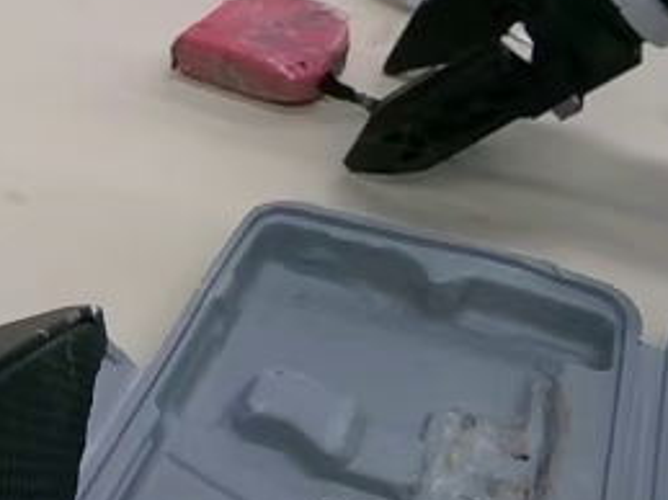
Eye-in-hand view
Is the spot at pixel column 88, row 385 or is the spot at pixel column 272, row 47 the farther one from the camera? The spot at pixel column 272, row 47.
Is the spot at pixel column 264, row 333 or is the spot at pixel column 393, row 57 the farther one from the camera? The spot at pixel column 393, row 57.
For this image, determine the depth of the spot at pixel column 148, row 27. No need to be exact. 43 centimeters.
From the viewpoint of this shot, is the spot at pixel column 308, row 132 under 80 centimeters away? Answer yes or no. Yes.
Please tell me the depth of the spot at pixel column 303, row 96 as seen from the camera. No need to be exact. 39 centimeters.
How far would I have to move to get from the spot at pixel column 264, row 333 to the spot at pixel column 308, row 132 in a straight line? No need to be exact. 11 centimeters.
